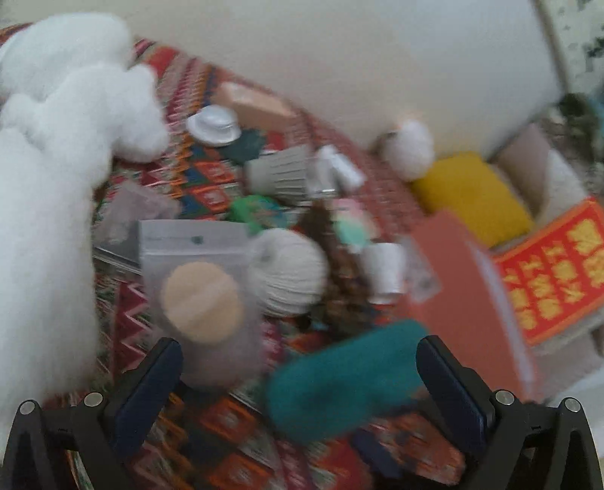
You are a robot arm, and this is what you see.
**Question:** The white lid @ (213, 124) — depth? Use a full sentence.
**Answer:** Measured from the camera, the white lid @ (213, 124) is 27.3 cm away.

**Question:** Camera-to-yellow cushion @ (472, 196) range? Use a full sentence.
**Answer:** From the viewpoint of this photo, the yellow cushion @ (472, 196) is 71.8 cm away.

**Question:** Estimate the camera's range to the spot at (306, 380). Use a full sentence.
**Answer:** Measured from the camera, the spot at (306, 380) is 16.8 cm away.

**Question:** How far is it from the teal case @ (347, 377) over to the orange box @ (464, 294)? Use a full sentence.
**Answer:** The distance separating the teal case @ (347, 377) and the orange box @ (464, 294) is roughly 18.7 cm.

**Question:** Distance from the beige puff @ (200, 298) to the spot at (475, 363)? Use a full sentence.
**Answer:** The actual distance between the spot at (475, 363) and the beige puff @ (200, 298) is close to 28.0 cm.

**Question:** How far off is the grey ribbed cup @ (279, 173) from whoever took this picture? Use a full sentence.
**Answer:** The range from the camera to the grey ribbed cup @ (279, 173) is 26.1 cm.

